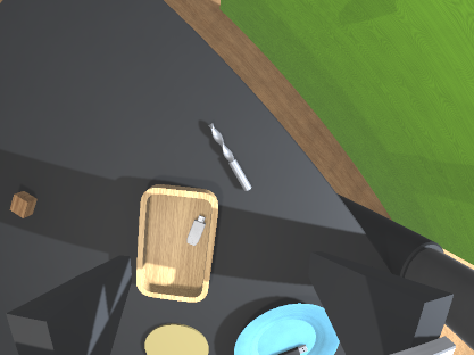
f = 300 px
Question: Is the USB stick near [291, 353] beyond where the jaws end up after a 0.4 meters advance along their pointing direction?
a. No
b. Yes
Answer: a.

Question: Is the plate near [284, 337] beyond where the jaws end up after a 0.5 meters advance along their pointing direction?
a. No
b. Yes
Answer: a.

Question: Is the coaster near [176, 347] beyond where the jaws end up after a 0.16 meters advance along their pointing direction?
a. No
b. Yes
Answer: b.

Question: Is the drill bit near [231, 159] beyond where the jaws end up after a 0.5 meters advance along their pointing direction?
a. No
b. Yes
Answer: a.

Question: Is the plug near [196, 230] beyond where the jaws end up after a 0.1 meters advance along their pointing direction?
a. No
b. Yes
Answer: b.

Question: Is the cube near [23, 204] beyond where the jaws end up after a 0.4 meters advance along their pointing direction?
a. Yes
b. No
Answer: b.

